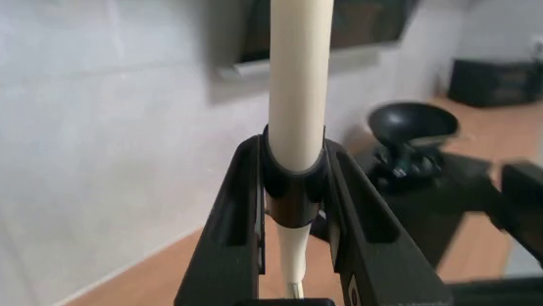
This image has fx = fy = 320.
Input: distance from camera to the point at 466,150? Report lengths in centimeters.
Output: 110.0
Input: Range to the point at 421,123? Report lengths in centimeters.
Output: 108.0
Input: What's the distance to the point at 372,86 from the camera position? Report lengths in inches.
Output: 46.7
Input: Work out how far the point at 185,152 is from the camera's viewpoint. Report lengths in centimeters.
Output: 74.7
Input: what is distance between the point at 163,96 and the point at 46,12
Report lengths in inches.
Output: 9.3
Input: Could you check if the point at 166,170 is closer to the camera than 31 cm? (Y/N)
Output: N
